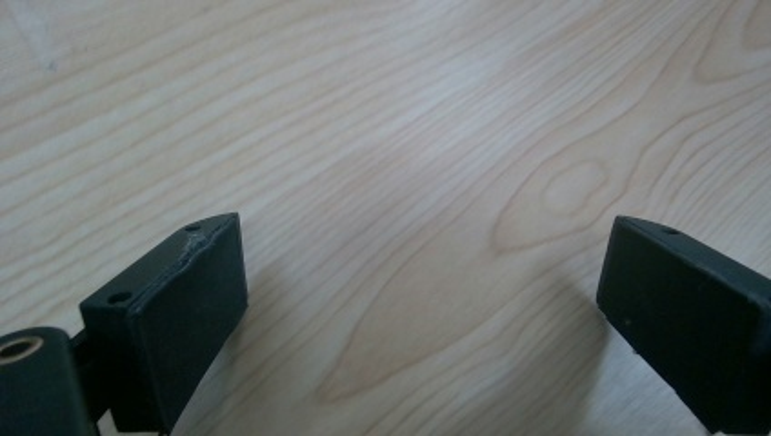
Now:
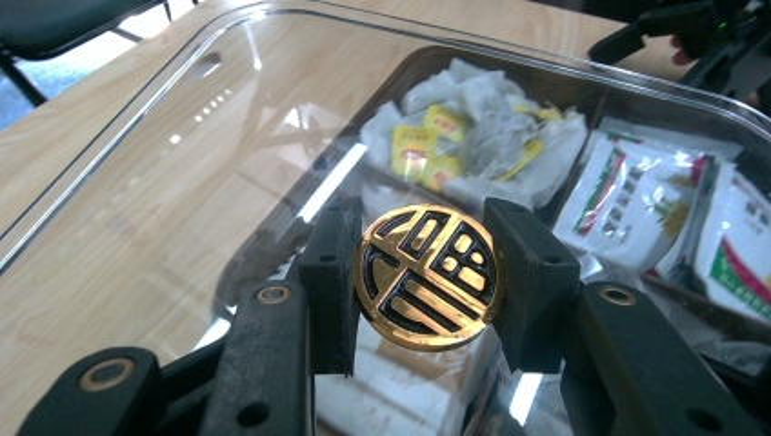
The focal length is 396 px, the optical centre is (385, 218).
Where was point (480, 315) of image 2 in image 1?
moved
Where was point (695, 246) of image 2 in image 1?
out of view
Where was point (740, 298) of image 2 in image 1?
out of view
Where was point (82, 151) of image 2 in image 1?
out of view
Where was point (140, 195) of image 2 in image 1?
out of view
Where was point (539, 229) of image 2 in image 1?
on the gripper
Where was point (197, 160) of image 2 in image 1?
out of view
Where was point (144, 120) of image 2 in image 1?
out of view
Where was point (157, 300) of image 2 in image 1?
out of view
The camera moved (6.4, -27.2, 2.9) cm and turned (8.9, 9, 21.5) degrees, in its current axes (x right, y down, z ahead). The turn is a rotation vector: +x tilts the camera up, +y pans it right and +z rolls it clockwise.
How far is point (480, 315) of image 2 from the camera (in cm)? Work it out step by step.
Match in image 1: it moved, so can't triangulate
Depth by eye ≈ 8.4 cm
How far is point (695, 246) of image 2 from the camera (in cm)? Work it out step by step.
Match in image 1: out of view, so can't triangulate
Depth by eye ≈ 18.4 cm
